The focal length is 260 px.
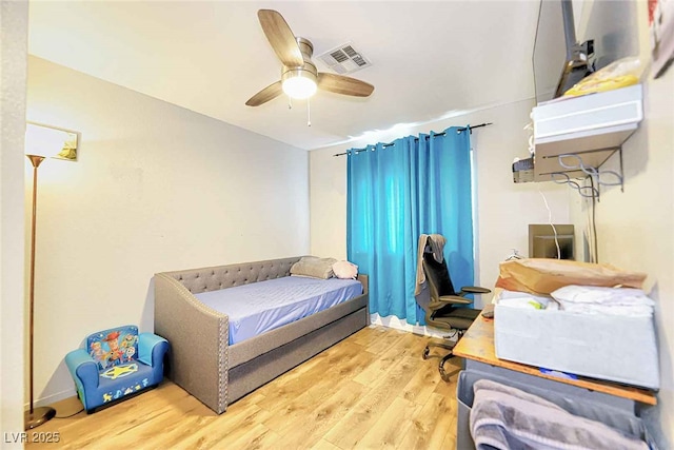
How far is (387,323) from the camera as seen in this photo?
3439 millimetres

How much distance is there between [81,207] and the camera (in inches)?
82.0

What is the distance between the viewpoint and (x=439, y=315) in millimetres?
2408

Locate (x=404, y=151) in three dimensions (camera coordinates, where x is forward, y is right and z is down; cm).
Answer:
(320, 82, -89)

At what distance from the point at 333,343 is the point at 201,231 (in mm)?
1869

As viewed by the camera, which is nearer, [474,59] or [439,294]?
[474,59]

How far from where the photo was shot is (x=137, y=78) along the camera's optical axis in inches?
85.8

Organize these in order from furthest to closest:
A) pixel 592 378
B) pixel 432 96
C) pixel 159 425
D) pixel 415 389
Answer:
1. pixel 432 96
2. pixel 415 389
3. pixel 159 425
4. pixel 592 378

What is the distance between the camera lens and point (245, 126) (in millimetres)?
3246

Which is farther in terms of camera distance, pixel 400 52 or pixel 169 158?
pixel 169 158

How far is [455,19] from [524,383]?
188 cm

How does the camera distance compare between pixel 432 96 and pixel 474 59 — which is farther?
pixel 432 96

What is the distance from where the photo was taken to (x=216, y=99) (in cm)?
254

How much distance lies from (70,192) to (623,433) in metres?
3.21

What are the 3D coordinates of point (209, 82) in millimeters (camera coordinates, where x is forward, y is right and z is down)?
(2250, -1087, -1208)

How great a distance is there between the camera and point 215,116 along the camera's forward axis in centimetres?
294

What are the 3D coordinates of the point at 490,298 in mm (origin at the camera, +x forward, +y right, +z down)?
(2789, 1614, 776)

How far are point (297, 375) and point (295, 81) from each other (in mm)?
2317

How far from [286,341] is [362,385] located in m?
0.73

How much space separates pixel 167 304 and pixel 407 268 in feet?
8.04

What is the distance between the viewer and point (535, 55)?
156cm

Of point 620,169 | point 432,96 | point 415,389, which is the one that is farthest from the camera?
point 432,96

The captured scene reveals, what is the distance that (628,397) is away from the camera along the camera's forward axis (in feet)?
2.48
